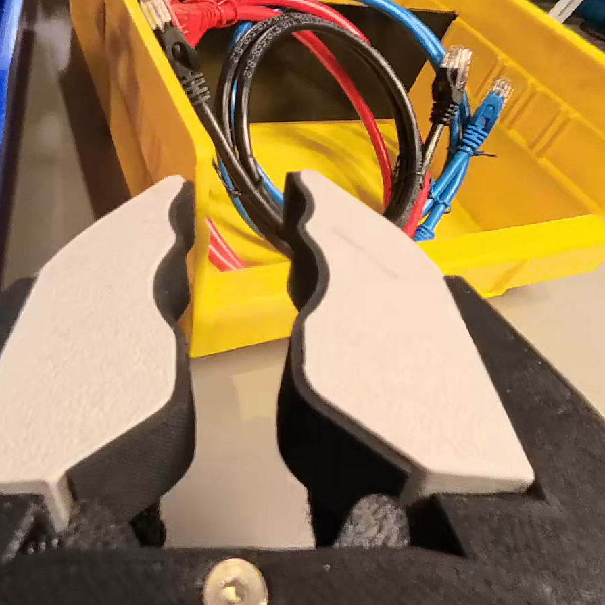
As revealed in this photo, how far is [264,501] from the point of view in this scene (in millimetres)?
190

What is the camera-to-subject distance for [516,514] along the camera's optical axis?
0.222ft

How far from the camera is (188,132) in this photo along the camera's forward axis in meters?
0.14

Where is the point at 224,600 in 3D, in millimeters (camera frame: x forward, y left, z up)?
(57, 8, -28)

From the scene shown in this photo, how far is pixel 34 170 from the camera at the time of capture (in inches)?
9.51

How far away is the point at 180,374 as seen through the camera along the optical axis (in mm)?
77

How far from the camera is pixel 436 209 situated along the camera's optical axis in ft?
0.80

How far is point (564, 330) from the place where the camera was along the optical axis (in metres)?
0.28

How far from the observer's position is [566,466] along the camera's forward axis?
7.2 centimetres

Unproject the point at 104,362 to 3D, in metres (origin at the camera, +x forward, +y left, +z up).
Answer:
(0.078, 0.029, -0.008)

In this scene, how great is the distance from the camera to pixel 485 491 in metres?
0.07
